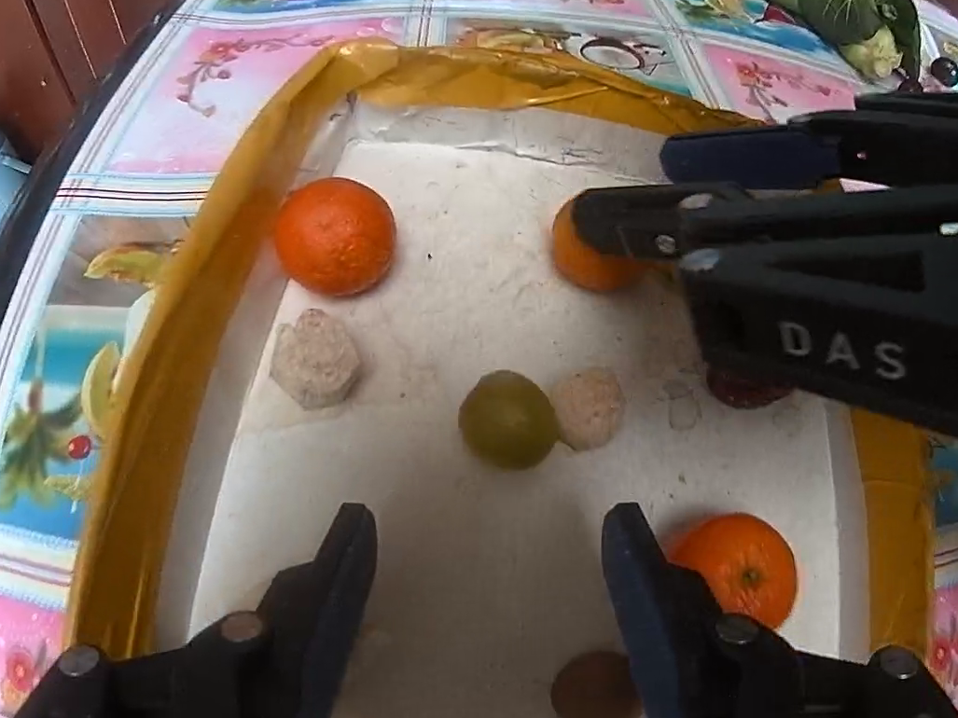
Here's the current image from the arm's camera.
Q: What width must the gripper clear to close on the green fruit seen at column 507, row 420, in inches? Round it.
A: Roughly 1 inch
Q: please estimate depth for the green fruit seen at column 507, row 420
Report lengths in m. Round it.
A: Roughly 0.14 meters
